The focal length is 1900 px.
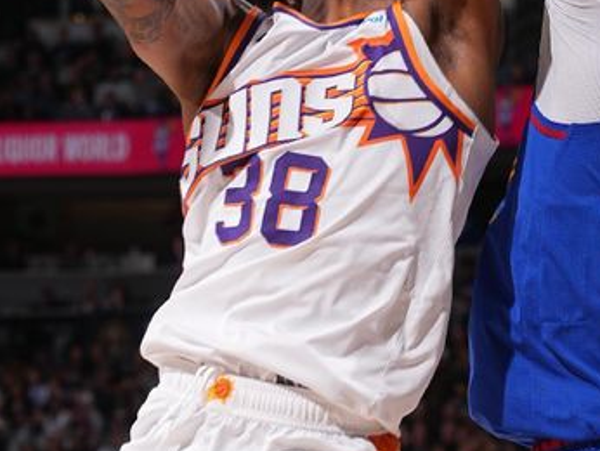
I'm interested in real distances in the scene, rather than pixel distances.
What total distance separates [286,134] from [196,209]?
0.87ft

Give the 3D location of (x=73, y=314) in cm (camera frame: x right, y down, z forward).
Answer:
(-291, 115, 2449)

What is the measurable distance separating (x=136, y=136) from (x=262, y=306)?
69.4ft

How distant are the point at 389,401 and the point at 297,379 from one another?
185 mm

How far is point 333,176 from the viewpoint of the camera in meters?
3.73

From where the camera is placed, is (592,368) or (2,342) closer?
(592,368)

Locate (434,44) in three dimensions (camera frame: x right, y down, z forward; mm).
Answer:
(273, -369, 3873)

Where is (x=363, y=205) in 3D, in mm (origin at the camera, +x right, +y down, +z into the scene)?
(122, -39, 3684)

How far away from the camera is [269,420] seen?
3.60 m

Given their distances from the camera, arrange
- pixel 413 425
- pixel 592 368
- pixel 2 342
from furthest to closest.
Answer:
pixel 2 342, pixel 413 425, pixel 592 368

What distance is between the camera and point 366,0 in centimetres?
410

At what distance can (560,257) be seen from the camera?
3.43 metres

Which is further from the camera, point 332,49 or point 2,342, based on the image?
point 2,342

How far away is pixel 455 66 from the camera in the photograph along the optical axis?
3.85 meters

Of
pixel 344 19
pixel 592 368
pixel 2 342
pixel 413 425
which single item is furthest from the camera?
pixel 2 342

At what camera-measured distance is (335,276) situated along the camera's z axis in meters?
3.64

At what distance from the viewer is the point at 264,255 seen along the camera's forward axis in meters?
3.70

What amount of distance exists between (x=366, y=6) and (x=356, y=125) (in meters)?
0.43

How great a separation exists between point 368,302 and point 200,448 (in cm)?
42

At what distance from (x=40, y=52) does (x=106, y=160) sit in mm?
2872

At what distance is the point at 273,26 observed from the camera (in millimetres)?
3994

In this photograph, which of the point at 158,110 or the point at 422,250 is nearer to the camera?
the point at 422,250

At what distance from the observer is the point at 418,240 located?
12.2 ft
